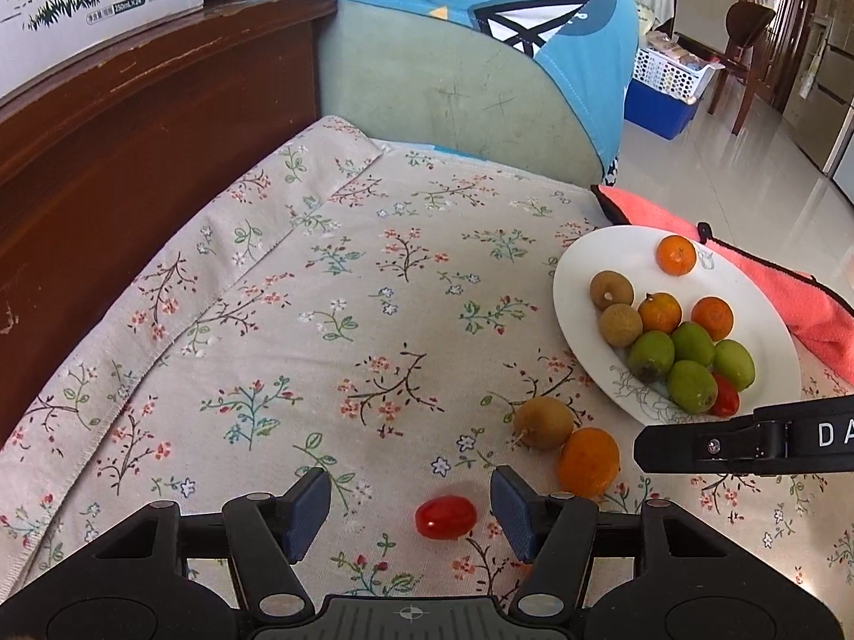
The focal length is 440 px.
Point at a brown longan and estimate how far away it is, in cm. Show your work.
Location: (544, 423)
Endpoints: (522, 443), (563, 403)
Span in the image = √((563 − 522)² + (443 − 403)²) = 57 px
Real span ≈ 2.8 cm
Depth = focal length × real span ÷ span in the image = 440 × 2.8 ÷ 57 = 21.6 cm
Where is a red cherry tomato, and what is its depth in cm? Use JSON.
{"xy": [446, 516], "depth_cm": 18.3}
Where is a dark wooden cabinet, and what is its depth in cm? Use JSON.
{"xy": [87, 198], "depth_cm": 19.0}
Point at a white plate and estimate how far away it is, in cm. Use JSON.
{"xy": [771, 340], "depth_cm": 25.5}
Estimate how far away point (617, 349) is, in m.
0.25
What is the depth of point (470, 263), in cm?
30.8
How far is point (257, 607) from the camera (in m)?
0.06
